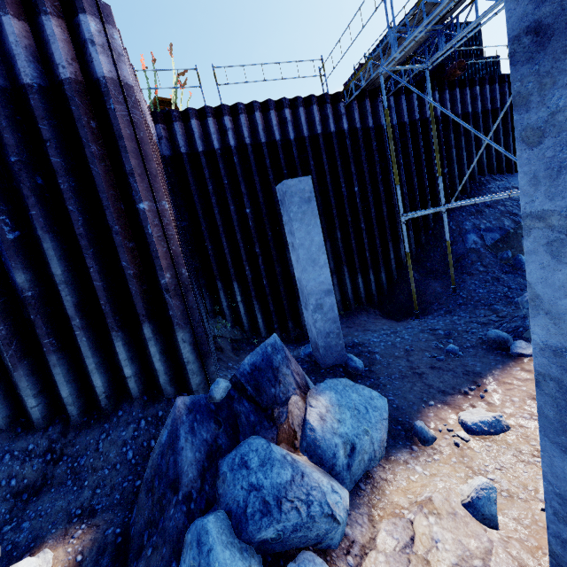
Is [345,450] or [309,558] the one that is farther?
[345,450]

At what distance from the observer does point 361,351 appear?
7355mm

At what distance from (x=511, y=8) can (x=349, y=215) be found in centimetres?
879

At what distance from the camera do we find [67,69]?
4.33 meters

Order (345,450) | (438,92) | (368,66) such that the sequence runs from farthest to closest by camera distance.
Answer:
(438,92), (368,66), (345,450)

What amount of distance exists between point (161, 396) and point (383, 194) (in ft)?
31.4

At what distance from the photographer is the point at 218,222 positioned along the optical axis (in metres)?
8.99

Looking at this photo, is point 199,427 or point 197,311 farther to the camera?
point 197,311

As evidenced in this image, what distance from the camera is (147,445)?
4664 millimetres

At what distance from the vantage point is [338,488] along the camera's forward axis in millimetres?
2871

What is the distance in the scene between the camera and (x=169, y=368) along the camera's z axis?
527 cm

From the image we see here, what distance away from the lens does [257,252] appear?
9.43 meters

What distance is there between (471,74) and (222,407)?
67.4ft

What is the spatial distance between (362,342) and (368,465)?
4435 mm

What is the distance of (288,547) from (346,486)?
95cm

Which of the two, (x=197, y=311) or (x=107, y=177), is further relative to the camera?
(x=197, y=311)

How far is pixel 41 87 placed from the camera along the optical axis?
4.31 meters

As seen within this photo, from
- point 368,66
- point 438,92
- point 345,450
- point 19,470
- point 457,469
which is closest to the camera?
point 345,450

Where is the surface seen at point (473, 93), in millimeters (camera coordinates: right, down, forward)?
(7489, -7489, 11172)

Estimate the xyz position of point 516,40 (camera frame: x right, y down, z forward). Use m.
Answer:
(1.27, -1.32, 1.54)

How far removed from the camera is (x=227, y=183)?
895 cm

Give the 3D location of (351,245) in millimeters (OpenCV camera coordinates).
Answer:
(2478, -1377, 10367)

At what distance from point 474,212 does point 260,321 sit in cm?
914
